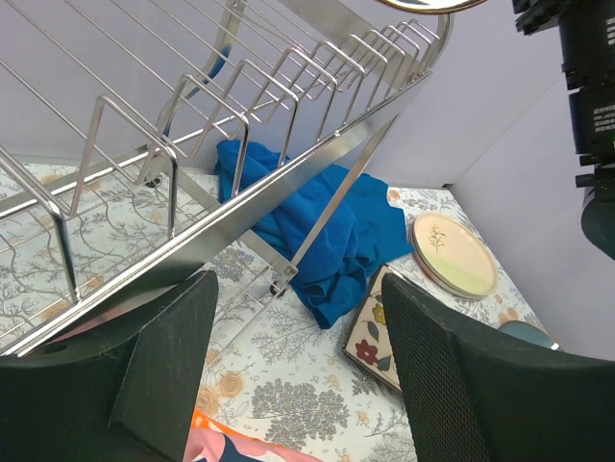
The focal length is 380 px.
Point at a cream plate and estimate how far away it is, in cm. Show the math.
Location: (452, 250)
Endpoints: (420, 216), (489, 293)
Size in the image = sqrt((489 - 420)**2 + (293 - 216)**2) = 103 px
Real size ~ 20.5 cm
Distance = focal length * real size / size in the image = 380 * 20.5 / 103 = 75.6 cm
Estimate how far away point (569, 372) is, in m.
0.045
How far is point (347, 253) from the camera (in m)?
0.603
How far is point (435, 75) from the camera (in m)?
0.683
